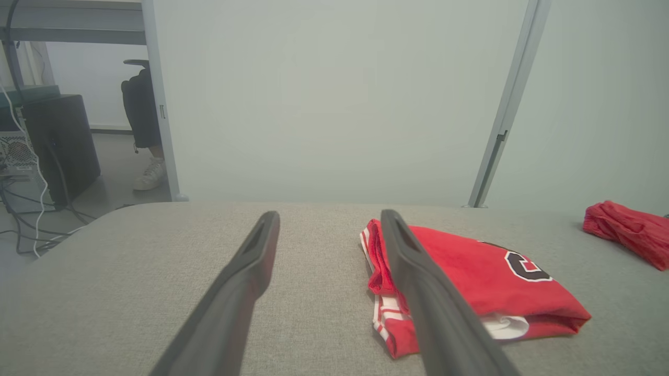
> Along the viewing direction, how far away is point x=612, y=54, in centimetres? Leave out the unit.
72.8
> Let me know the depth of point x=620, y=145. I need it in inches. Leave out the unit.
34.0
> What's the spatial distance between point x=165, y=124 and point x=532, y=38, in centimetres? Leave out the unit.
105.7
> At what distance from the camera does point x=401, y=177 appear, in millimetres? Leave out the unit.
838
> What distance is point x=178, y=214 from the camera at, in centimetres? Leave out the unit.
43.6
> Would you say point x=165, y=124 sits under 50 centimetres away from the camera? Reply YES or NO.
NO
